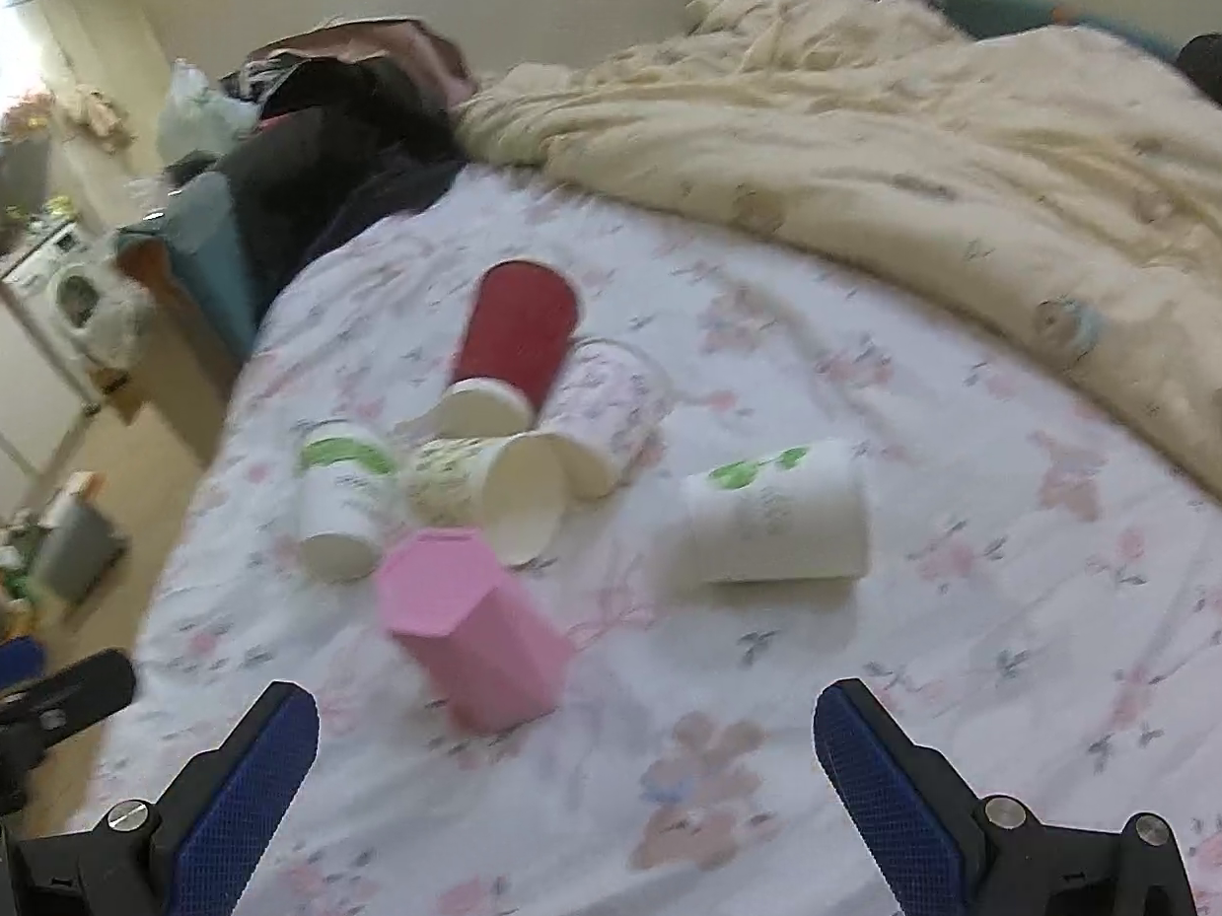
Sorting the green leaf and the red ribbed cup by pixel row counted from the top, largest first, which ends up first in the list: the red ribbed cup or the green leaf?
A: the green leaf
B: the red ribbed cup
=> A
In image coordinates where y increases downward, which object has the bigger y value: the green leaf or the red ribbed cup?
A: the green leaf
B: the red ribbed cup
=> A
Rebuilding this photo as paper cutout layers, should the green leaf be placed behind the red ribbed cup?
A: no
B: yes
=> A
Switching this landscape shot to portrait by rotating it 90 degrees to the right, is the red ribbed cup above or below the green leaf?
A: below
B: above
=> B
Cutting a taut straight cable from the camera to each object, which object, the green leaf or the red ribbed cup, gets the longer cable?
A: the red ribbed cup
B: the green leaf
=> A
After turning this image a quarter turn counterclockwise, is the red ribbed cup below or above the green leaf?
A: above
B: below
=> B
